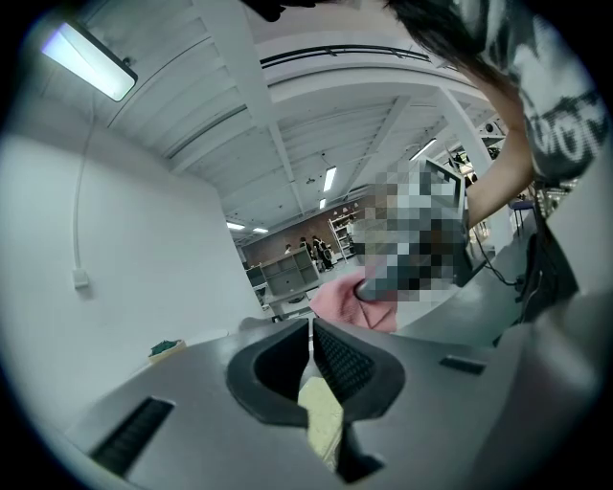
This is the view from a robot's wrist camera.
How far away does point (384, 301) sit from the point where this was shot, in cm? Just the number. 16
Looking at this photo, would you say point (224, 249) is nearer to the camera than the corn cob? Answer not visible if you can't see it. not visible
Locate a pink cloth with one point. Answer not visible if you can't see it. (343, 300)
